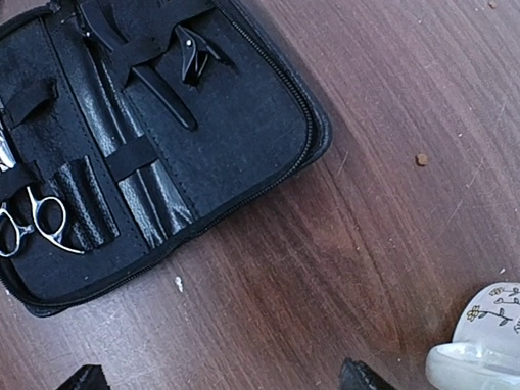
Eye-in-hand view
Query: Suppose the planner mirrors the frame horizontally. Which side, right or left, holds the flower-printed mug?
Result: left
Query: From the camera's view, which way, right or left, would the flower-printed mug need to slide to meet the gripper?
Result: left
